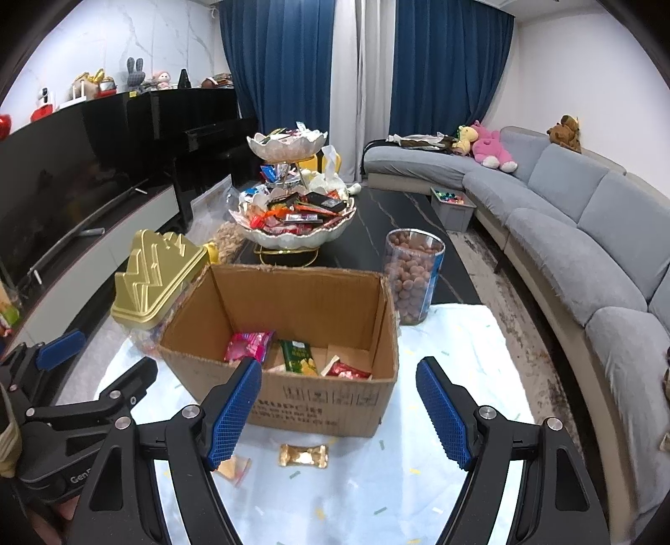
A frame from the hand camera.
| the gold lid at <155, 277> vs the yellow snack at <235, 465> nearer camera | yellow snack |
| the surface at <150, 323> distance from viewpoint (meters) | 0.31 |
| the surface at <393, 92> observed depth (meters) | 1.95 |
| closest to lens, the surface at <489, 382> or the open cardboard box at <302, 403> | open cardboard box at <302, 403> |
